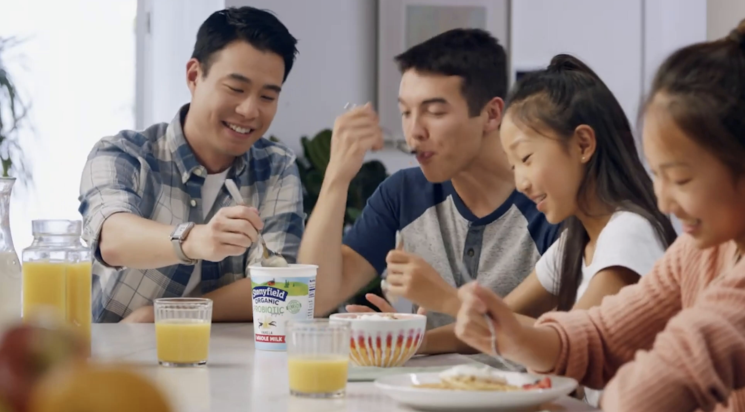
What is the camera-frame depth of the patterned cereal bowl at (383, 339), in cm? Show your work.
Edges: (329, 319), (426, 319)
Real size across the view ≈ 14.3 cm
Apparent size = 426 - 329 = 97 px
Focal length ≈ 1640 px
Depth = focal length × real size / apparent size = 1640 × 14.3 / 97 = 241.8 cm
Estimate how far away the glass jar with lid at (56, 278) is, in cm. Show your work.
Edges: (32, 220), (88, 351)
Real size across the view ≈ 20.5 cm
Apparent size = √((88 - 32)² + (351 - 220)²) = 142 px
Depth = focal length × real size / apparent size = 1640 × 20.5 / 142 = 236.8 cm
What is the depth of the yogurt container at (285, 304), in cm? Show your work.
Edges: (284, 267), (284, 351)
Real size across the view ≈ 13.2 cm
Apparent size = 351 - 267 = 84 px
Depth = focal length × real size / apparent size = 1640 × 13.2 / 84 = 257.7 cm
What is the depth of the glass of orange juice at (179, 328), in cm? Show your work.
Edges: (183, 297), (183, 366)
Real size across the view ≈ 10.2 cm
Apparent size = 366 - 297 = 69 px
Depth = focal length × real size / apparent size = 1640 × 10.2 / 69 = 242.4 cm
